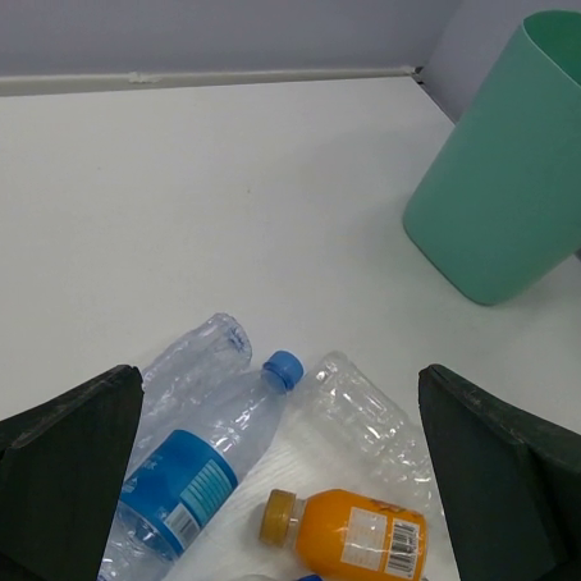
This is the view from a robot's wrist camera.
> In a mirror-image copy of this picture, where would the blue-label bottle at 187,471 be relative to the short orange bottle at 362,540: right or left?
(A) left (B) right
(B) right
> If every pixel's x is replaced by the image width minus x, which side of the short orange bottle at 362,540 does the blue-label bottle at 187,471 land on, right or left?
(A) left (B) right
(B) right
